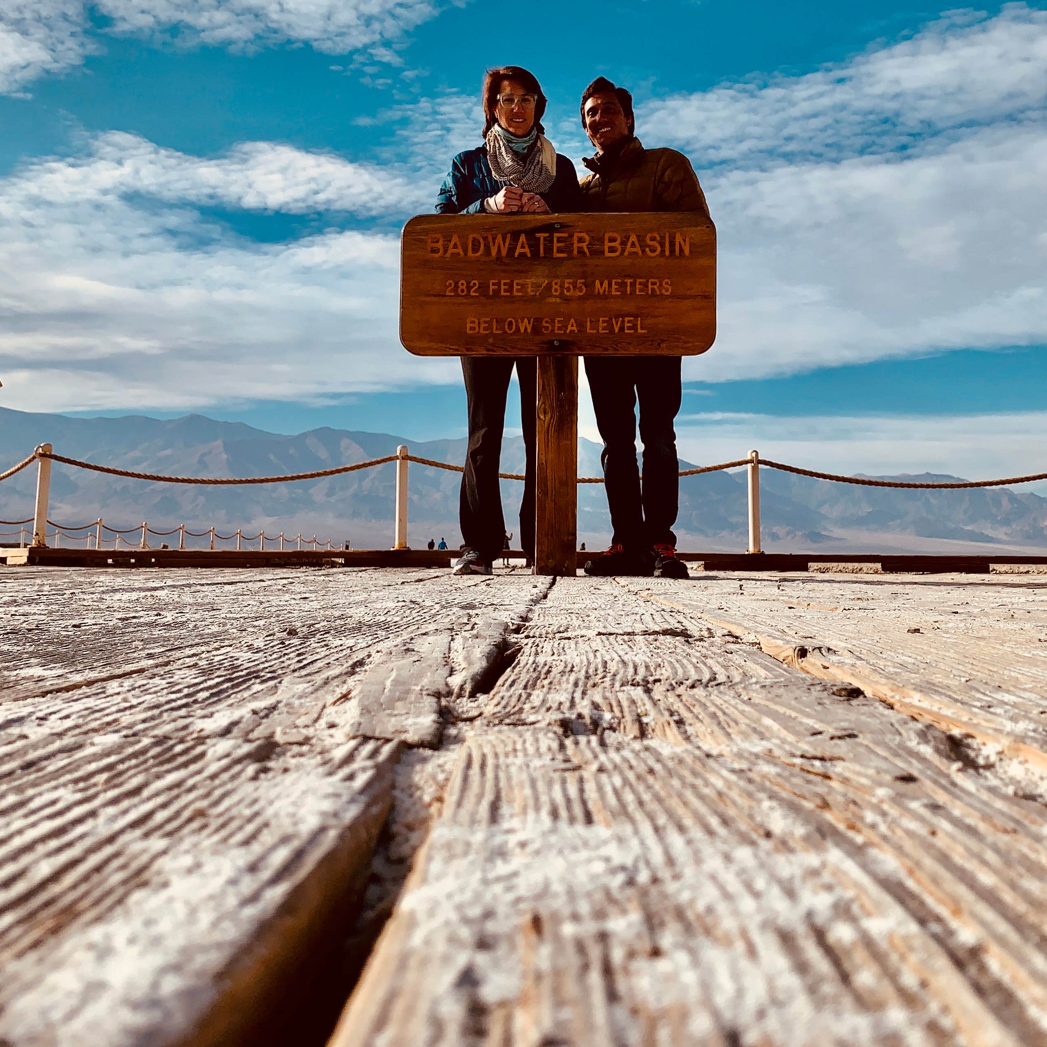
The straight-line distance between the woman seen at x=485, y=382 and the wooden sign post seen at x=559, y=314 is thirty-seven centimetres.
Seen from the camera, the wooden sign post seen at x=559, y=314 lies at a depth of three hundred sixty-two centimetres.
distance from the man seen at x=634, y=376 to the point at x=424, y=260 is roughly eighty-one centimetres
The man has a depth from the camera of three hundred eighty-three centimetres.
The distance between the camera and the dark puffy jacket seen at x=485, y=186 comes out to three hundred seventy-nine centimetres.
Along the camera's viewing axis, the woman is three hundred seventy-six centimetres out.
